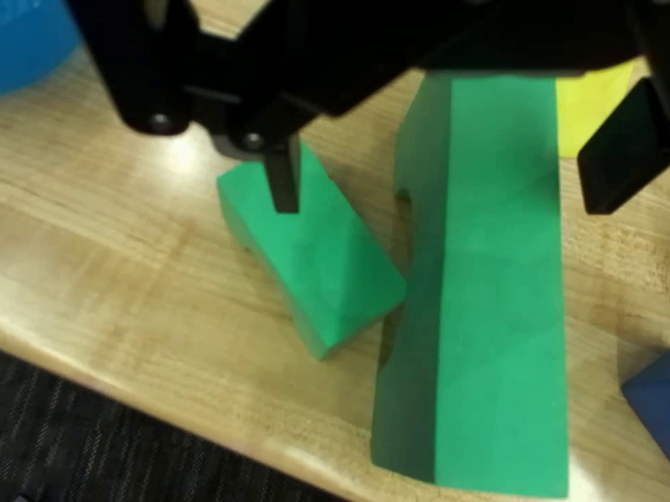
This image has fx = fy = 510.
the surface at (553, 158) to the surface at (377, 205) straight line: 9.9cm.
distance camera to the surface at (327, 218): 21.2cm.
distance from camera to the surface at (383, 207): 26.1cm.
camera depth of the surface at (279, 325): 23.9cm.
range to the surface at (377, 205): 26.1cm.
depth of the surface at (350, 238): 21.0cm.
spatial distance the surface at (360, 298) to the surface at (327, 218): 3.6cm.
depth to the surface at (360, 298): 20.1cm.
